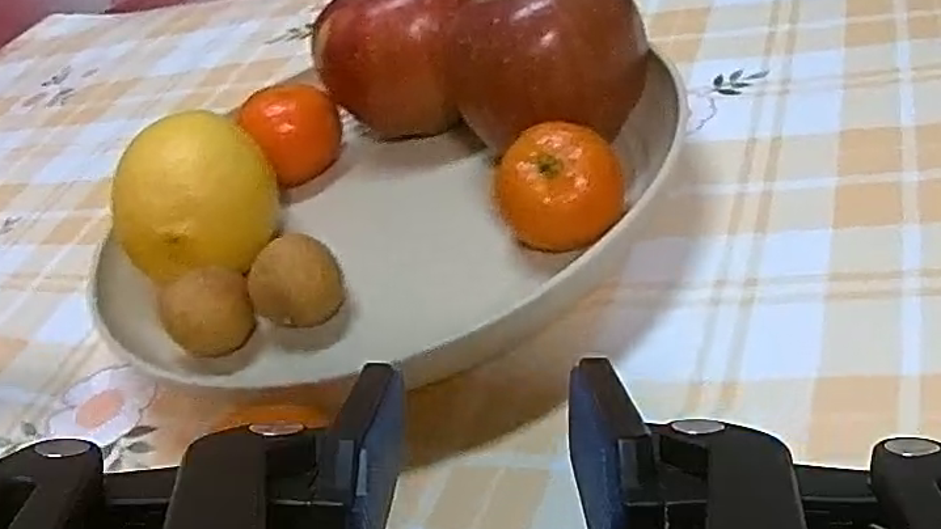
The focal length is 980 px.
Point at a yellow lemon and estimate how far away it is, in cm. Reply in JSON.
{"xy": [197, 199], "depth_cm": 28.3}
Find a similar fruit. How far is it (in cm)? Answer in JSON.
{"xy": [561, 176], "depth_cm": 26.1}
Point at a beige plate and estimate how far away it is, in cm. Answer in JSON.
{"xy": [444, 288], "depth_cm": 27.7}
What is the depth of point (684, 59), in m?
0.36
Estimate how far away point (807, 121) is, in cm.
29.8
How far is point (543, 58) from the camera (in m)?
0.28
